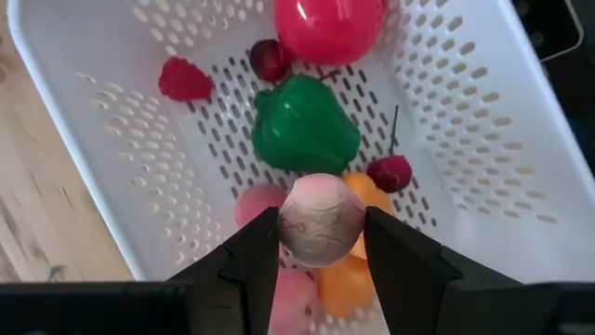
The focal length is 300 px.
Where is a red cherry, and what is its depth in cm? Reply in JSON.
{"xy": [389, 171], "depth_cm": 16.5}
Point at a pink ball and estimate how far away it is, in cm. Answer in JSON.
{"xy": [265, 195], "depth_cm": 16.4}
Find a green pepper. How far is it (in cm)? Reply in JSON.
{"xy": [307, 136], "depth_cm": 13.9}
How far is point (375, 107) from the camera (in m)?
0.180
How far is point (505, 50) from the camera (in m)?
0.106
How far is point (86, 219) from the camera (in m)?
0.179
